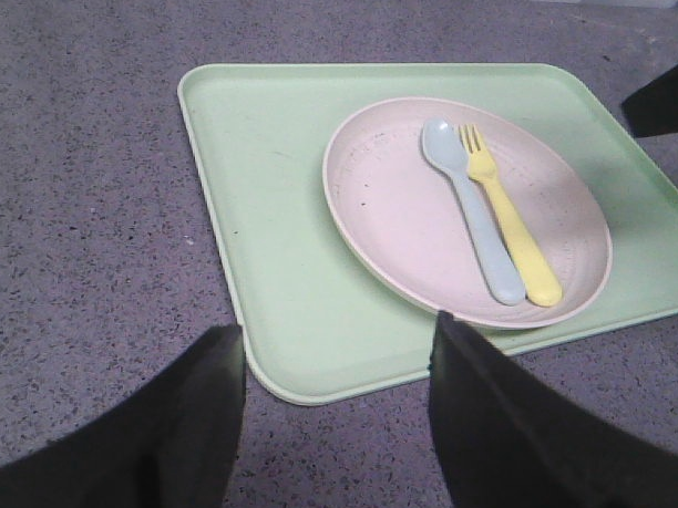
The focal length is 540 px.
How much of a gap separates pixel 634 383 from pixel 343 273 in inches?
7.46

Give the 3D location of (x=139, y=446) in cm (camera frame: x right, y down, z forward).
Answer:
(-2.6, 2.5, 7.2)

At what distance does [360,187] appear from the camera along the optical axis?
14.69 inches

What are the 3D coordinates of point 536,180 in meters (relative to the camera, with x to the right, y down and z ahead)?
(0.150, -0.056, 0.414)

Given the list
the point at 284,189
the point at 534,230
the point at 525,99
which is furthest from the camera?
the point at 525,99

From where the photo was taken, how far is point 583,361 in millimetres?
339

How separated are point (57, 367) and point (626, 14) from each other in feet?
2.43

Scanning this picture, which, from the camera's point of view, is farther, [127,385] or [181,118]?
[181,118]

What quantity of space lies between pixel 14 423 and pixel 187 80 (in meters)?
0.25

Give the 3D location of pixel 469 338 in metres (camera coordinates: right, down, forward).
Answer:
(0.026, 0.017, 0.108)

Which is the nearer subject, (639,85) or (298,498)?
(298,498)

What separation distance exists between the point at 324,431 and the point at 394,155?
21.0 cm

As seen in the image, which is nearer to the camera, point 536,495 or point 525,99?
point 536,495

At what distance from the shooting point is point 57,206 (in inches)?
12.37

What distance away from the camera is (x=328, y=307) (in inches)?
12.41

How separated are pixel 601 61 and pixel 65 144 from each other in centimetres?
53.6

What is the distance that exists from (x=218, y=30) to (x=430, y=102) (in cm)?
19.1

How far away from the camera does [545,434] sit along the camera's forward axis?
0.07 metres

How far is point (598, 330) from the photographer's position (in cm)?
33.9

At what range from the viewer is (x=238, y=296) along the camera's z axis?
0.975ft

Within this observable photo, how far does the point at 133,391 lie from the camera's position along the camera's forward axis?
0.865 ft

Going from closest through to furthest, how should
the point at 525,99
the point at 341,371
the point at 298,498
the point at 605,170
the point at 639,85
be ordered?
the point at 298,498 → the point at 341,371 → the point at 605,170 → the point at 525,99 → the point at 639,85

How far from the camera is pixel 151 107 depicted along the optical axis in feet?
1.25
